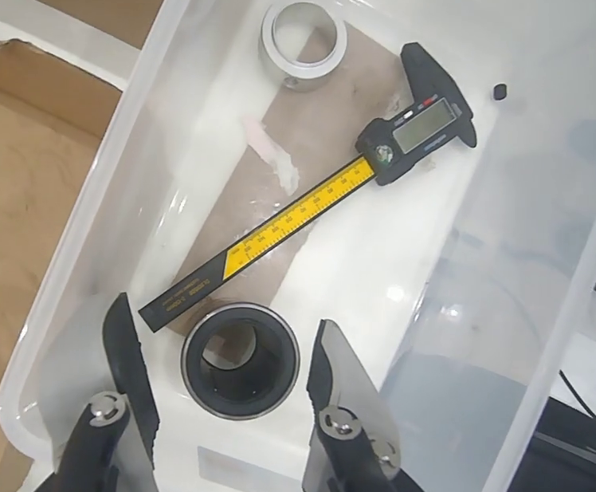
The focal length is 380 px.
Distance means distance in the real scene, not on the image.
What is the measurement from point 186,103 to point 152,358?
141 millimetres

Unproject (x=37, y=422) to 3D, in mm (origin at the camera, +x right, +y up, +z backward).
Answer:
(-92, -61, -112)

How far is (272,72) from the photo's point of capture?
0.805 feet

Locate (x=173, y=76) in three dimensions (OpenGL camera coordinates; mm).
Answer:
(-50, 67, -159)

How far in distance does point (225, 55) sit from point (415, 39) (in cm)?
12.1

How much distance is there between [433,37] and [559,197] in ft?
0.443

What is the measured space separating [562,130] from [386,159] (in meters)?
0.086

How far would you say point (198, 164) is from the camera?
0.754ft

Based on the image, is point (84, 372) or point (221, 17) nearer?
point (84, 372)

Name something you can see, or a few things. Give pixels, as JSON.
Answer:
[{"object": "bearing", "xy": [240, 369]}]

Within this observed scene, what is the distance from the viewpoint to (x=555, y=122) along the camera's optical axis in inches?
9.34

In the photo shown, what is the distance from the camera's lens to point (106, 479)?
65 millimetres

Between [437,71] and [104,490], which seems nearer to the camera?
[104,490]

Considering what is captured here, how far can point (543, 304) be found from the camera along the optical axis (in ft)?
0.602

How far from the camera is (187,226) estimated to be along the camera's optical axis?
22.3 cm

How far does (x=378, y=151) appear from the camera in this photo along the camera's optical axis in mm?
247

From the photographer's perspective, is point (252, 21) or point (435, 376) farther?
point (252, 21)

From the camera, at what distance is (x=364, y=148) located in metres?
0.246
